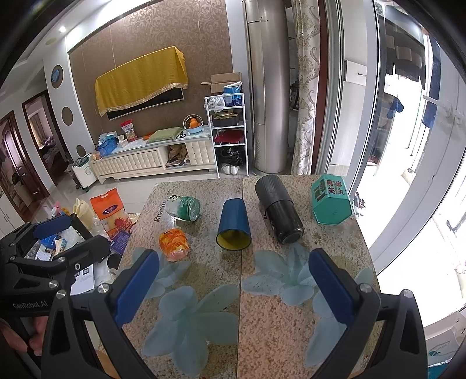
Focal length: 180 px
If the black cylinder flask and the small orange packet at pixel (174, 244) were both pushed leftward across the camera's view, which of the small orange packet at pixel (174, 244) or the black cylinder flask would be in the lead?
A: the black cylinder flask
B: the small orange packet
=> B: the small orange packet
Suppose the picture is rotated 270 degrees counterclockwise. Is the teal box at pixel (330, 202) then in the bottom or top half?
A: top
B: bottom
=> B: bottom
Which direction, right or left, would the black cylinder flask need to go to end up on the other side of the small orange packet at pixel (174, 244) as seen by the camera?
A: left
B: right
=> A: left
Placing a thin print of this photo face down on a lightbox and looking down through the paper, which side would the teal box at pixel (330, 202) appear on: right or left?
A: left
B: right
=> A: left
